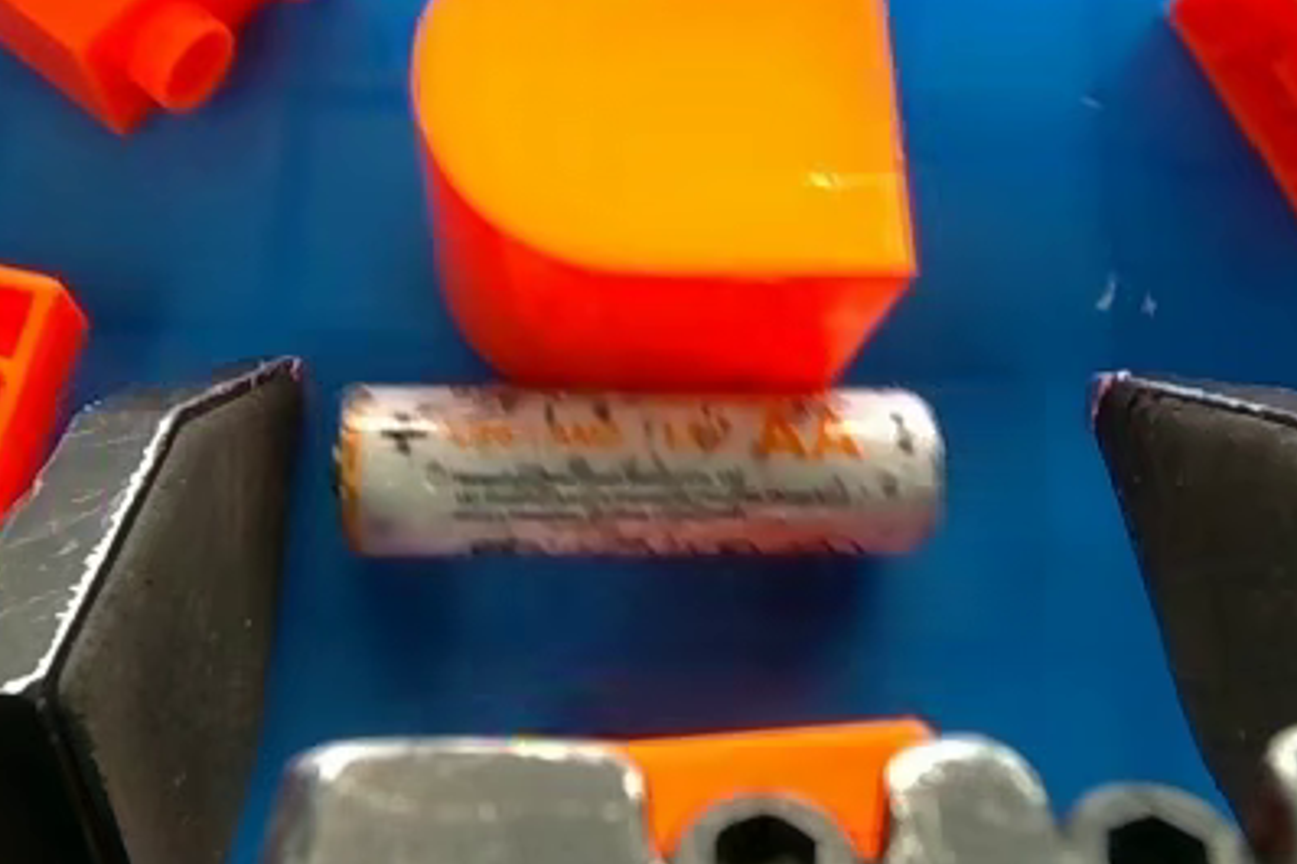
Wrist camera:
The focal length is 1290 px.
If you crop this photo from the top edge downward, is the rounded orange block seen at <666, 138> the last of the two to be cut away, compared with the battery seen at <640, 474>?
no

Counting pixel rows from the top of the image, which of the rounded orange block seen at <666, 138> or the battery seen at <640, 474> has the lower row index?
the rounded orange block

